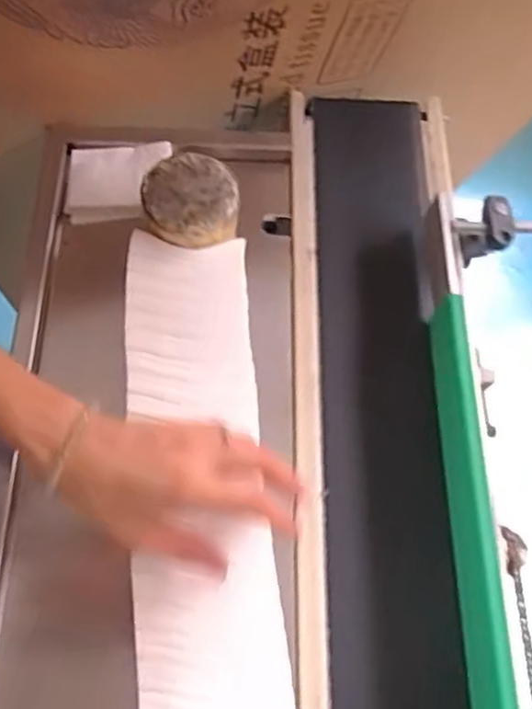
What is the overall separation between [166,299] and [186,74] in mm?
241

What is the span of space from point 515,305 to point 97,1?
1520 millimetres

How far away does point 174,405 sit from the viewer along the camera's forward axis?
0.488 m

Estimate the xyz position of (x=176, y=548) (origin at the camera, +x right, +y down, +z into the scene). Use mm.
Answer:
(-59, 122, 414)

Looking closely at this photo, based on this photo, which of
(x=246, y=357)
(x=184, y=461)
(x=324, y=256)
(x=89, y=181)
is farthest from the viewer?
(x=324, y=256)

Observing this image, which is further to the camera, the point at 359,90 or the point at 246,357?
the point at 359,90

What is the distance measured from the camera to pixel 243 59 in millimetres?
608

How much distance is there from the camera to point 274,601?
448 millimetres

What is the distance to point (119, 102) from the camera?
604mm

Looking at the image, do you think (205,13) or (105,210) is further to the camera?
(105,210)

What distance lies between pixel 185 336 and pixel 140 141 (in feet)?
0.784

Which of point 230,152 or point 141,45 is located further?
point 230,152

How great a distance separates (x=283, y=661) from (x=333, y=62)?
555 millimetres

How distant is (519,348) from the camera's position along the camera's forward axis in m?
1.802

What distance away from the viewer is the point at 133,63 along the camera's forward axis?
564 millimetres

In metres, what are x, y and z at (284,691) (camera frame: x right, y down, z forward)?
(0.009, 0.213, 0.430)

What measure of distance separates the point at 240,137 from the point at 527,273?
1.279 m

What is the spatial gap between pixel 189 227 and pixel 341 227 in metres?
0.212

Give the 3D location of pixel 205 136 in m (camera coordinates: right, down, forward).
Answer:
(-0.064, -0.223, 0.634)

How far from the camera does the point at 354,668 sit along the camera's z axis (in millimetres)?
547

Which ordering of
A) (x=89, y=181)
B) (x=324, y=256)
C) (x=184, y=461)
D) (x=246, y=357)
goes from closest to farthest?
(x=184, y=461), (x=246, y=357), (x=89, y=181), (x=324, y=256)

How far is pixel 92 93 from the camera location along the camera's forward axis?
591 millimetres

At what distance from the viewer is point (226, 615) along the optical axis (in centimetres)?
44.3
